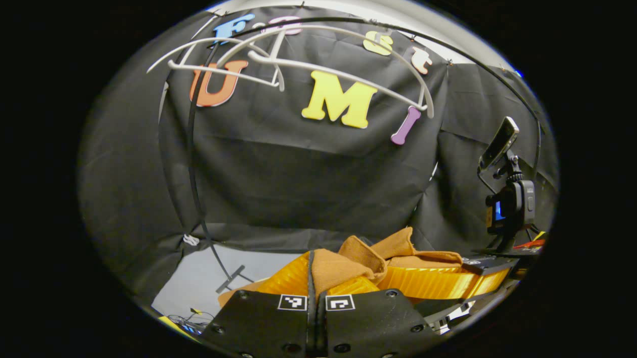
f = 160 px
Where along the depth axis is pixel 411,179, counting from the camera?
85.2 cm
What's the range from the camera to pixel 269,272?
96.7 cm
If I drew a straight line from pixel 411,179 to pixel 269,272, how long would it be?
120.0 cm
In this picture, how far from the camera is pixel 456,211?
58.5 cm
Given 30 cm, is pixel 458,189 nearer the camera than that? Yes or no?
no
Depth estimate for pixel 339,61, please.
55.9 cm
